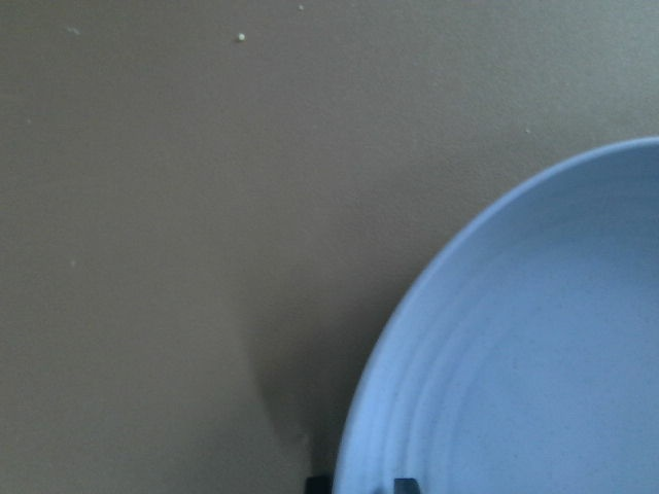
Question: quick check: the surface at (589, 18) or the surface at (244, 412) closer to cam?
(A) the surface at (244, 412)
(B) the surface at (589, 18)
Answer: (A) the surface at (244, 412)

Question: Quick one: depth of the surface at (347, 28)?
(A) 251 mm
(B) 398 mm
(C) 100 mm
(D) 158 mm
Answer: (D) 158 mm

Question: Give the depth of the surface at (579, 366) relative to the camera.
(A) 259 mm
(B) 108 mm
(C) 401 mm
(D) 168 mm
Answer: (D) 168 mm

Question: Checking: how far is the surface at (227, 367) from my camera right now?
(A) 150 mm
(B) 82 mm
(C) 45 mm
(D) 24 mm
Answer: (A) 150 mm

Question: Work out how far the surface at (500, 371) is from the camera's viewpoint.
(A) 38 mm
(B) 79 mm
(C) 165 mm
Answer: (C) 165 mm

